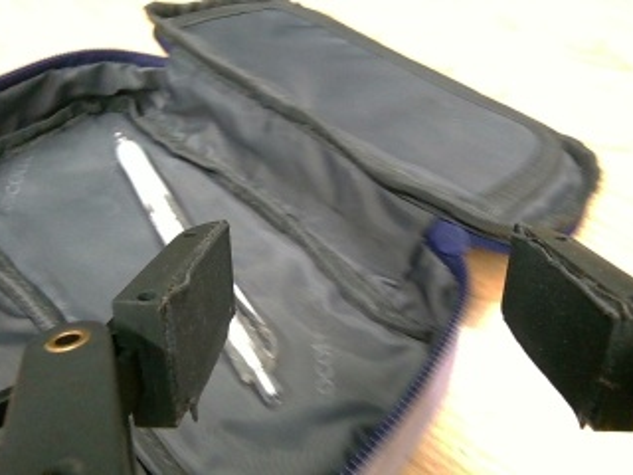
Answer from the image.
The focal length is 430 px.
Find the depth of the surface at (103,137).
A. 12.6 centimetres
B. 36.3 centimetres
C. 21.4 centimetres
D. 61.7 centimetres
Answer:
C
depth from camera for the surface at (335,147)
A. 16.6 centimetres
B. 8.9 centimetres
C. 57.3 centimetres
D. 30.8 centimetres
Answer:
A
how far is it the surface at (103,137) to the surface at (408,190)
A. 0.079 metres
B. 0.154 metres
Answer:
B
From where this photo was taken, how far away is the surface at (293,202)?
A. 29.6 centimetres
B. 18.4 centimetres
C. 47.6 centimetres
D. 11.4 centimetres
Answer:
B
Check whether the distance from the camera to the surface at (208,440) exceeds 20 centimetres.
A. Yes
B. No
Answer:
B
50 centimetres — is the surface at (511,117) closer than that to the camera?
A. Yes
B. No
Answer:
A
